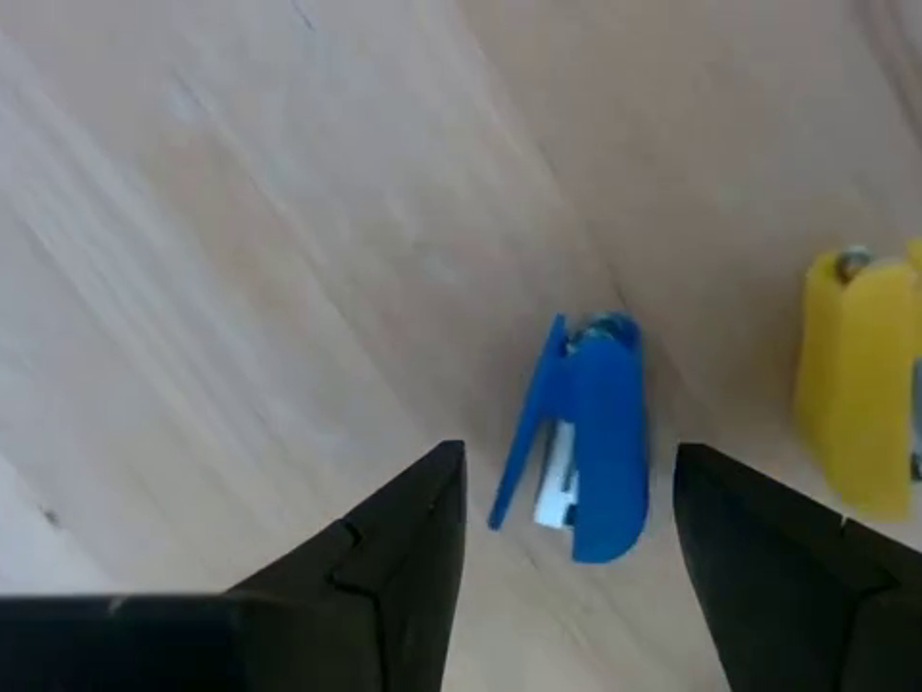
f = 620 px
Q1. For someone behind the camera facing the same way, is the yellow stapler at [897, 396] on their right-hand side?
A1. Yes.

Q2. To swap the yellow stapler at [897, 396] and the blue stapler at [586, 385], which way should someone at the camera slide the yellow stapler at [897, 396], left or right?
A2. Left.

